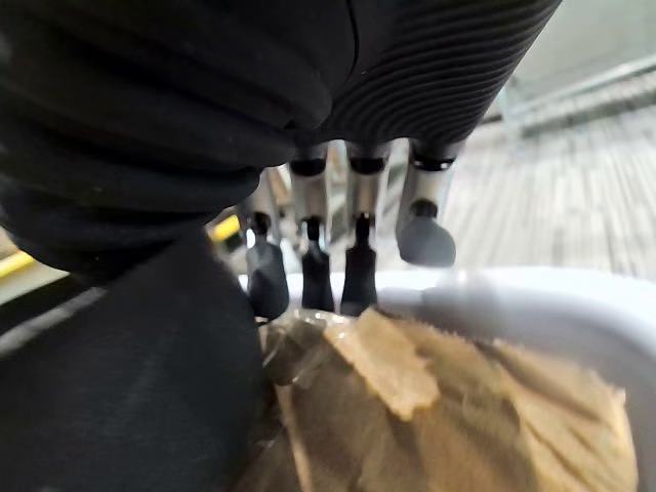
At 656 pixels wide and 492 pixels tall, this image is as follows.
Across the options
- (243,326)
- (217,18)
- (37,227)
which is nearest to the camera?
(217,18)

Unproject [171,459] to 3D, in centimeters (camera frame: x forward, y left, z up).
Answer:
(6.4, 3.1, -4.1)

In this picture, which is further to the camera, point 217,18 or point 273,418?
point 273,418

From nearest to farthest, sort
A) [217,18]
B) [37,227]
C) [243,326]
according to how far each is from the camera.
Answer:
1. [217,18]
2. [37,227]
3. [243,326]

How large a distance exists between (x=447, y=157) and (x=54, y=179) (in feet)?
0.323

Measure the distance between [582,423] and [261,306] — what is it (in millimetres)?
92

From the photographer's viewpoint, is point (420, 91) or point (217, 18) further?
point (420, 91)

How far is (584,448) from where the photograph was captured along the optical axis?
0.232ft

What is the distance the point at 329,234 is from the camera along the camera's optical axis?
13.3 centimetres

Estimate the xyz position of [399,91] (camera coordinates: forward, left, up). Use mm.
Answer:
(72, -18, 39)

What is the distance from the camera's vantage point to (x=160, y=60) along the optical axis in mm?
44

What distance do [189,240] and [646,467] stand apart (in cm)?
13.0

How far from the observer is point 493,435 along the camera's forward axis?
77mm

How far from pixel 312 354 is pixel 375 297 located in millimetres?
36

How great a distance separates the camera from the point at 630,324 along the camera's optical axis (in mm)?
109

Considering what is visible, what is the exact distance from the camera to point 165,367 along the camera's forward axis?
0.233ft

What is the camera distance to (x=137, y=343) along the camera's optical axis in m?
0.066

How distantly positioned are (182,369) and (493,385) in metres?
0.082

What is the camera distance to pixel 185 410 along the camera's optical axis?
0.235 feet

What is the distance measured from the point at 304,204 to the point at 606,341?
0.397 feet

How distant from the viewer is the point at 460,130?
8.4 centimetres

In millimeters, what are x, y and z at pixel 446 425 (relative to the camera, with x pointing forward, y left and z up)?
(82, -33, -44)
